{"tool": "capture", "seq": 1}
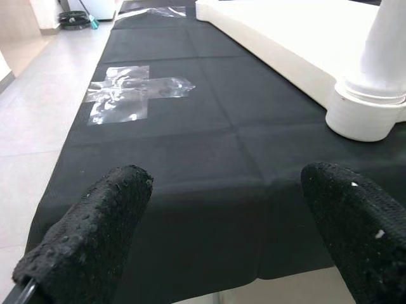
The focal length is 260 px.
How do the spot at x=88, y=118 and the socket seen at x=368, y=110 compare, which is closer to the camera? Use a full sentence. In the depth comparison of the spot at x=88, y=118 and the socket seen at x=368, y=110, the closer one is the socket seen at x=368, y=110.
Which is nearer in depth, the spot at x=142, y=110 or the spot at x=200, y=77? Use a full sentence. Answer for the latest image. When the spot at x=142, y=110 and the spot at x=200, y=77 are compared by distance to the camera, the closer is the spot at x=142, y=110.
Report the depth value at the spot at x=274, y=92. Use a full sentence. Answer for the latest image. Relative to the camera, the spot at x=274, y=92 sits at a depth of 12.1 in.
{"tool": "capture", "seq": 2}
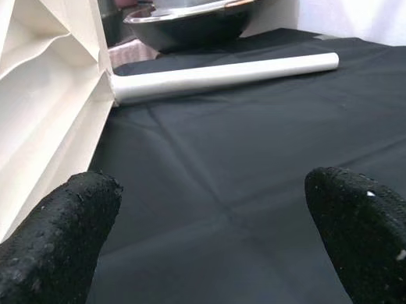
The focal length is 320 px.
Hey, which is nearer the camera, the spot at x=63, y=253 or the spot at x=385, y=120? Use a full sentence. Between the spot at x=63, y=253 and the spot at x=385, y=120, the one that comes first in depth is the spot at x=63, y=253.
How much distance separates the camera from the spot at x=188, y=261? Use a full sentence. The distance from the camera to the spot at x=188, y=261 is 9.8 in.
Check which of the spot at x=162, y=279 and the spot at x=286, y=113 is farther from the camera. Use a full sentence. Checking the spot at x=162, y=279 against the spot at x=286, y=113, the farther from the camera turns out to be the spot at x=286, y=113.
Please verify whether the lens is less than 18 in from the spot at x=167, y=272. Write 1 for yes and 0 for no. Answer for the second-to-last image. 1
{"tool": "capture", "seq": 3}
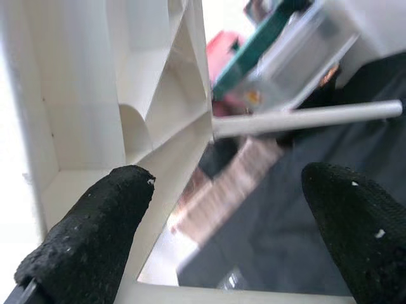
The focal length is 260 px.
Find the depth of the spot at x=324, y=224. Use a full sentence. The spot at x=324, y=224 has a depth from the camera of 3.5 in.
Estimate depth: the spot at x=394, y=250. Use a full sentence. The spot at x=394, y=250 lies at roughly 2.3 in from the camera.
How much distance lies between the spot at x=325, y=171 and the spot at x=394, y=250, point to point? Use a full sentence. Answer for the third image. From the spot at x=325, y=171 to the spot at x=394, y=250 it is 1.2 in.
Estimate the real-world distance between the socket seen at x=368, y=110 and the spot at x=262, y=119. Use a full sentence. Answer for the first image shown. The distance of the socket seen at x=368, y=110 from the spot at x=262, y=119 is about 3.5 in.
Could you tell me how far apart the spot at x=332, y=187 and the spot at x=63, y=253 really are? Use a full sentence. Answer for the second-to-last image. The distance of the spot at x=332, y=187 from the spot at x=63, y=253 is about 2.7 in.
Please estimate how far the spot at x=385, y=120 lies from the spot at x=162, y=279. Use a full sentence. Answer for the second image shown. The distance separating the spot at x=385, y=120 and the spot at x=162, y=279 is roughly 12.5 in.
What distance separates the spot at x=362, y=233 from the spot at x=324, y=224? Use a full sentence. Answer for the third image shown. distance from the spot at x=362, y=233 to the spot at x=324, y=224 is roughly 0.9 in
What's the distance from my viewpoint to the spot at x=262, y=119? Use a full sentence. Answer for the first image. Looking through the camera, the spot at x=262, y=119 is about 10.2 in away.
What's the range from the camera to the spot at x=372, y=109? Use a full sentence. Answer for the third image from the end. The z-distance from the camera to the spot at x=372, y=109 is 8.2 in.
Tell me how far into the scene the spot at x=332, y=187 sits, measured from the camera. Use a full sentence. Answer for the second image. The distance between the lens and the spot at x=332, y=187 is 3.5 in.
